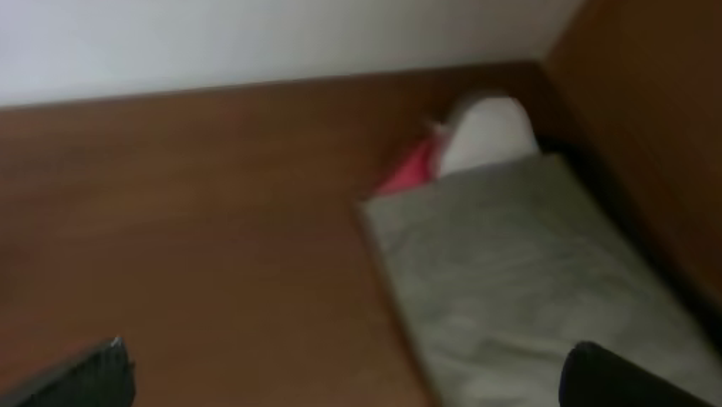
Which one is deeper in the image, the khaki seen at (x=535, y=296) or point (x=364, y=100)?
point (x=364, y=100)
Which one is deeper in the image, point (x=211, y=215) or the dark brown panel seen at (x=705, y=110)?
the dark brown panel seen at (x=705, y=110)
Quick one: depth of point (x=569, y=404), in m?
It's 0.095m away.
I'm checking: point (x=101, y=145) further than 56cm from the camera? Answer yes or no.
No
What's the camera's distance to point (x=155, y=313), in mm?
Close to 356mm.
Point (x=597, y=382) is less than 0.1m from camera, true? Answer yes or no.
Yes
